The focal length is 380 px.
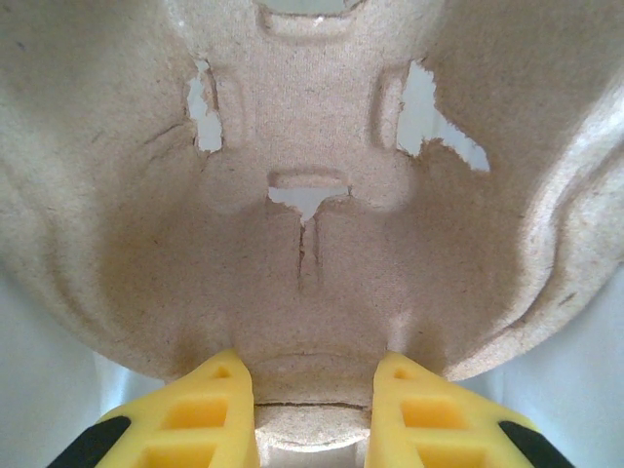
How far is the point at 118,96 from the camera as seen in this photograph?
0.071m

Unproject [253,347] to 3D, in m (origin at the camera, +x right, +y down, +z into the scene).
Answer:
(-0.012, 0.026, 0.087)

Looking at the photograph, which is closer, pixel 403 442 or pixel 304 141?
pixel 403 442

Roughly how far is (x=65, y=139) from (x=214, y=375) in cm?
5.3

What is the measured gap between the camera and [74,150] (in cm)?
6.9

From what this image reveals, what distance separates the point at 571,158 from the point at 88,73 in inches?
3.29

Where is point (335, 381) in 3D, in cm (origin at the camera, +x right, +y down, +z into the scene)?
(0.6, 3.2, 8.3)

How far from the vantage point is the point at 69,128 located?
6.7 centimetres

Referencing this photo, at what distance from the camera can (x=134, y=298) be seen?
0.283 ft

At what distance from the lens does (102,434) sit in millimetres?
59

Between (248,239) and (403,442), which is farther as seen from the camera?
(248,239)

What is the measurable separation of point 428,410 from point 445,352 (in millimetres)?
20

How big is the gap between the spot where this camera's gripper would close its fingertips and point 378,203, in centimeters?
4.6

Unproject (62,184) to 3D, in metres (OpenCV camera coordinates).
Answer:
(-0.044, -0.009, 0.069)

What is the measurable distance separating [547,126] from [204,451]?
7.6 centimetres

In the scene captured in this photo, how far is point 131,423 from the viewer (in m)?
0.063

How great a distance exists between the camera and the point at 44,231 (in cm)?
7.1

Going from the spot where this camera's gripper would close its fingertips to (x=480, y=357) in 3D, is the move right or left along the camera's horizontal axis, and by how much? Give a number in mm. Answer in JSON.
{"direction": "right", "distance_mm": 38}

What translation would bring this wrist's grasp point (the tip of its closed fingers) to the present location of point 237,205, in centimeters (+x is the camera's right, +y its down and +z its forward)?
(-1.8, -4.2, 0.0)

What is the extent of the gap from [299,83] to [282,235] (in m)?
0.035

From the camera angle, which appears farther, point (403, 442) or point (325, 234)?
point (325, 234)

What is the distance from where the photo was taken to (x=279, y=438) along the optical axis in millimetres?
81

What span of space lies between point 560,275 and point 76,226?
95 millimetres

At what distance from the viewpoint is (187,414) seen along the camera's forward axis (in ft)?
0.232
